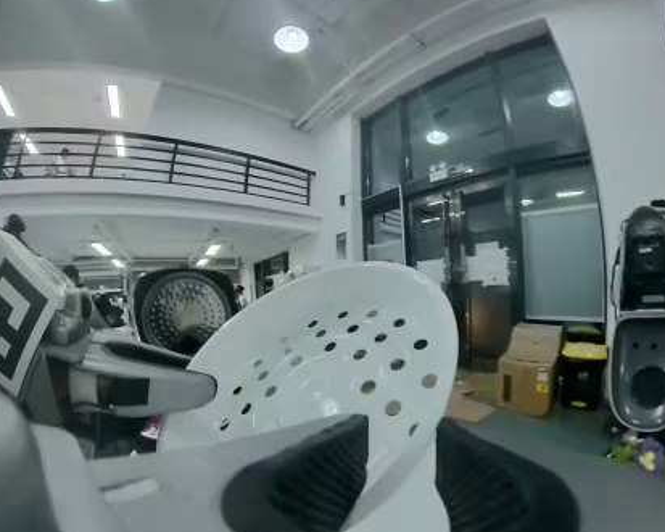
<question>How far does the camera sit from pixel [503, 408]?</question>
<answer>Approx. 150.3 cm</answer>
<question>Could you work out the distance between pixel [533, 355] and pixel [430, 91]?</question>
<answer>Approx. 409.9 cm</answer>
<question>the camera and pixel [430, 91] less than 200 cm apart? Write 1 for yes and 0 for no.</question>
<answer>0</answer>
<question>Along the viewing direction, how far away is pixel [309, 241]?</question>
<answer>Approx. 529.0 cm</answer>
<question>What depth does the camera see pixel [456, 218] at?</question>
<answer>Approx. 287.2 cm</answer>
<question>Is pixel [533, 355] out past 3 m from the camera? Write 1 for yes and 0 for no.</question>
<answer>0</answer>
